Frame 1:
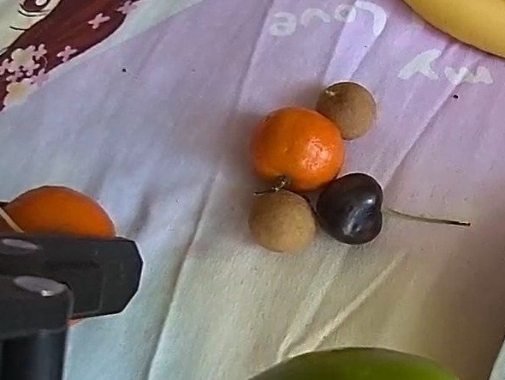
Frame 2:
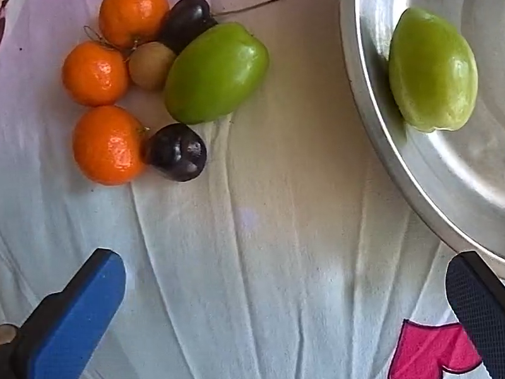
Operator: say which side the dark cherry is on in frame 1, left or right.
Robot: right
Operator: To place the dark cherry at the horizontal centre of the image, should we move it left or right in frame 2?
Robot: right
